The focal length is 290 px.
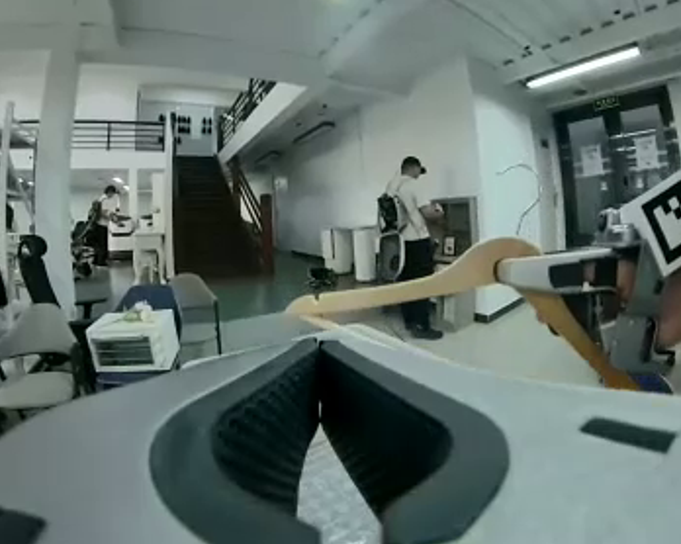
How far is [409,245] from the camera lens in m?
2.766

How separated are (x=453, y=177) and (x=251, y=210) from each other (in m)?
2.975

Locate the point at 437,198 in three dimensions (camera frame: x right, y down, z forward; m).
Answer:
(1.091, -0.784, 3.161)

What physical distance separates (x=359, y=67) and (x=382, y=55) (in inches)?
12.29

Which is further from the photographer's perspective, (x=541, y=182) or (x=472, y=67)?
(x=541, y=182)

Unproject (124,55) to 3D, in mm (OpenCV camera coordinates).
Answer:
(-1781, -1689, 1604)

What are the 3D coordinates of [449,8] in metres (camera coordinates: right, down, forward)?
(0.958, -2.058, 1.732)

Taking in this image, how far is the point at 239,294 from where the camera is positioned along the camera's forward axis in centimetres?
345.5

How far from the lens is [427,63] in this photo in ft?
8.762

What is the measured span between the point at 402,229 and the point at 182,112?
443.1cm

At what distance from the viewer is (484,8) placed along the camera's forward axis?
1.712 m

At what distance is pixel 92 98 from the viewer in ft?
12.715

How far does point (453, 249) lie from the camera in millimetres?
3014

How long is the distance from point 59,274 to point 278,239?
4687mm

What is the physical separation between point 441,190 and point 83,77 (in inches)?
265.35

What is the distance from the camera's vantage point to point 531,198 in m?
3.350

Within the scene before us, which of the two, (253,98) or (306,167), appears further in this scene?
(306,167)

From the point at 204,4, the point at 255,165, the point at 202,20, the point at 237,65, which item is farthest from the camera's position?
the point at 255,165

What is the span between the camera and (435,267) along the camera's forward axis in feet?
9.617

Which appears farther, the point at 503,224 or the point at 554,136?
the point at 554,136

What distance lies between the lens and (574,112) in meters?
3.580

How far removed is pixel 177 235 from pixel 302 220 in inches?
90.06

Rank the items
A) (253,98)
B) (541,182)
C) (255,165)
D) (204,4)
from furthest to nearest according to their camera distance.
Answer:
(255,165), (253,98), (541,182), (204,4)
